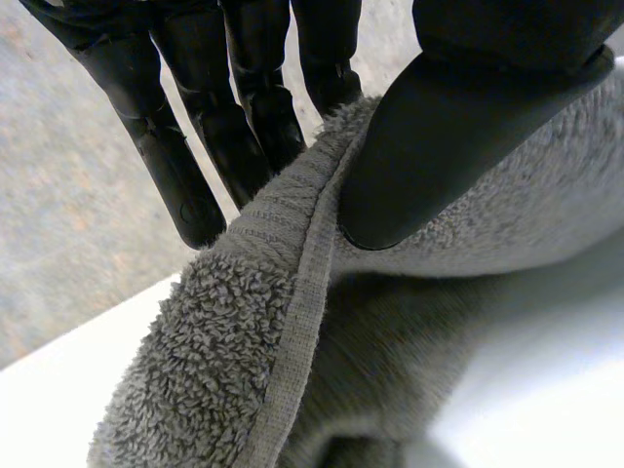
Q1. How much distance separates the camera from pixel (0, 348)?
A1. Estimated at 56.9 centimetres.

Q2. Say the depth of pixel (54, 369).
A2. Depth: 47.1 centimetres.

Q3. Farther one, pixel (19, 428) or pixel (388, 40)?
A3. I'd go with pixel (388, 40).

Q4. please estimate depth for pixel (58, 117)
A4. Close to 55.6 centimetres.

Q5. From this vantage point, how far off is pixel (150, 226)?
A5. Depth: 62.4 centimetres.

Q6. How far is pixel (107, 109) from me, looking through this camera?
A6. I'd say 57.9 centimetres.

